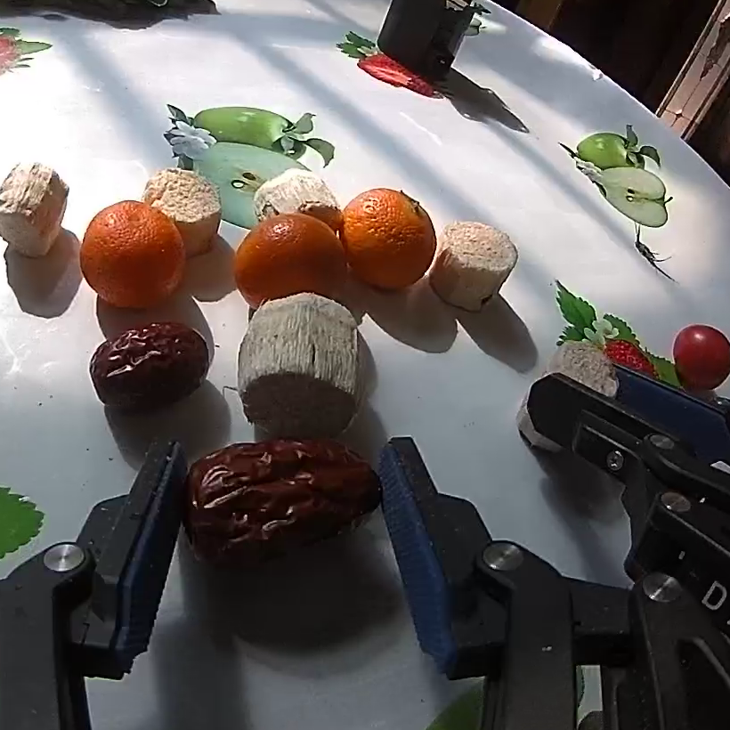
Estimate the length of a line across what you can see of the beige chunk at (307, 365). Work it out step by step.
Physical size ~ 2.9 cm
Endpoints: (239, 365), (358, 365)
Apparent size = 358 - 239 = 119 px
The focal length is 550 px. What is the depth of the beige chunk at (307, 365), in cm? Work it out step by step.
Depth = focal length * physical size / apparent size = 550 * 2.9 / 119 = 13.4 cm
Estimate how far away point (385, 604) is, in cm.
12.0
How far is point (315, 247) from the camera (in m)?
0.158
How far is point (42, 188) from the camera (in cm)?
15.4
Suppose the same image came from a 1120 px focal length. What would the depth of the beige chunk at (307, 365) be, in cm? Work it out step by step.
Depth = focal length * physical size / apparent size = 1120 * 2.9 / 119 = 27.3 cm
